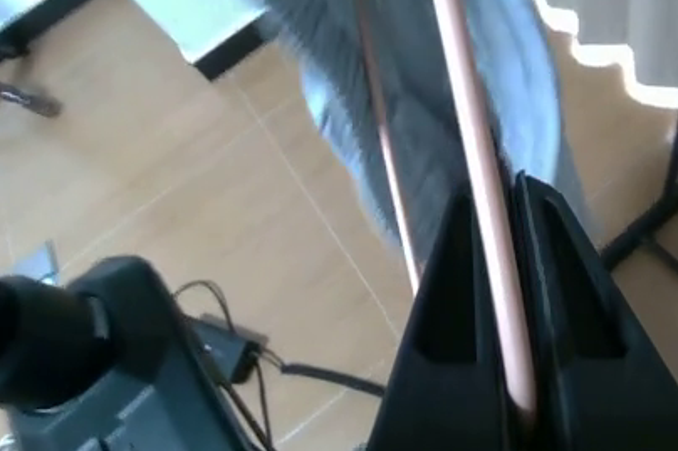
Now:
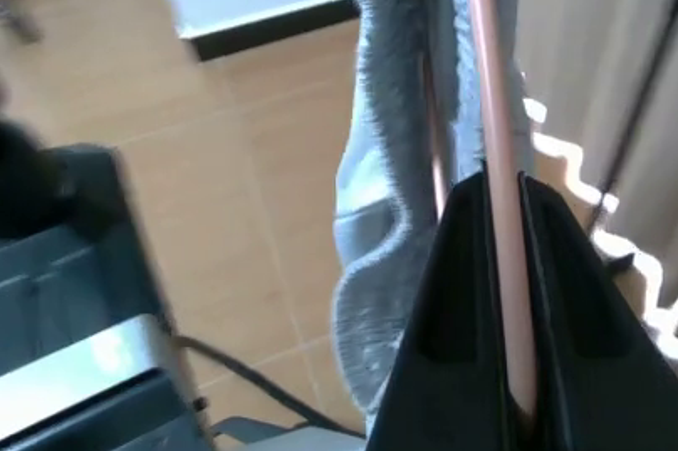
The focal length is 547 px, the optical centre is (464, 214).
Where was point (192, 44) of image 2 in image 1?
[197, 66]
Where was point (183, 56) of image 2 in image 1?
[199, 78]
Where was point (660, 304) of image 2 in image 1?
out of view
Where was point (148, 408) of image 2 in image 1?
out of view
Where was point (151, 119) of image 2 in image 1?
[189, 155]
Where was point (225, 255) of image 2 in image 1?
[303, 271]
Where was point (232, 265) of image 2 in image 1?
[313, 279]
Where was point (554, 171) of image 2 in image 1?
[609, 81]
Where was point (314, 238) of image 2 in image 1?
[383, 229]
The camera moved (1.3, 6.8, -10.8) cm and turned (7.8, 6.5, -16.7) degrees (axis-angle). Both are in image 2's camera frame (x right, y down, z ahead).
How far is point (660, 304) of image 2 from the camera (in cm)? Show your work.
Same point in image 1: out of view, so can't triangulate
Depth by eye ≈ 125.1 cm
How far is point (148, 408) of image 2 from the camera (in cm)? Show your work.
Same point in image 1: out of view, so can't triangulate
Depth by eye ≈ 39.3 cm
